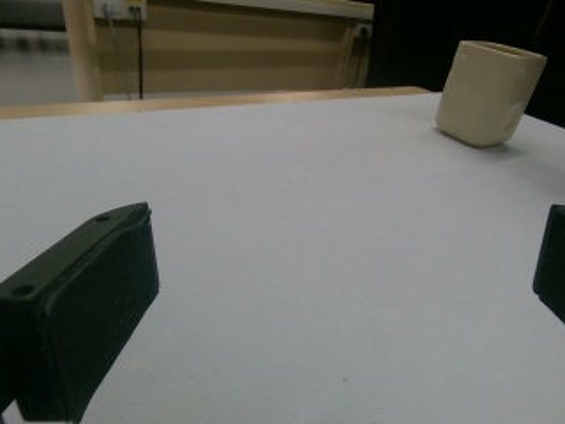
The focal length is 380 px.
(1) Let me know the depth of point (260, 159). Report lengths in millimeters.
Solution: 345 mm
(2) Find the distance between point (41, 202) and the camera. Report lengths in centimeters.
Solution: 25.2 cm
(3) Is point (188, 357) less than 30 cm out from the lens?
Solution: yes
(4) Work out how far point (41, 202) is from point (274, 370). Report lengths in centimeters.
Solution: 18.7 cm
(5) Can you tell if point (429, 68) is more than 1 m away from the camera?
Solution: yes
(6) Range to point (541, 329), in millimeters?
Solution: 207 mm
